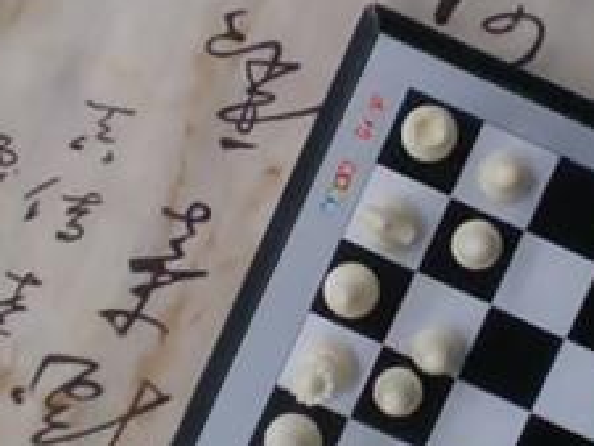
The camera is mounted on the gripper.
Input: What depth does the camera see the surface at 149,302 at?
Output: It's about 347 millimetres away.
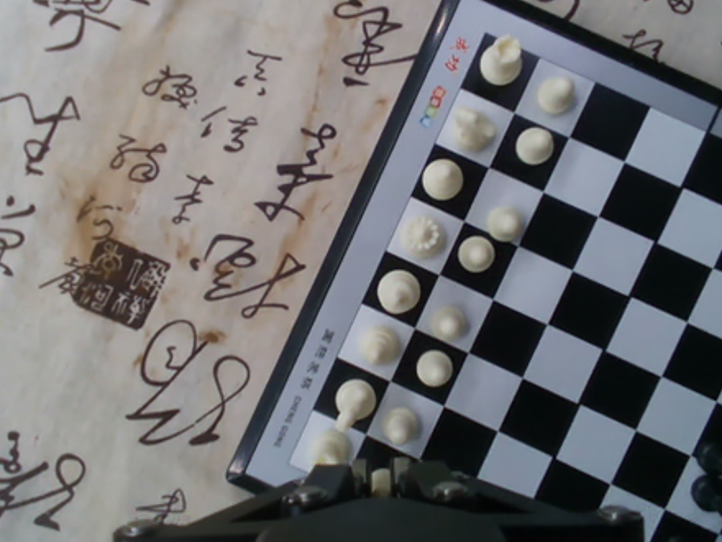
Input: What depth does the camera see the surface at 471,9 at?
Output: It's about 276 millimetres away.
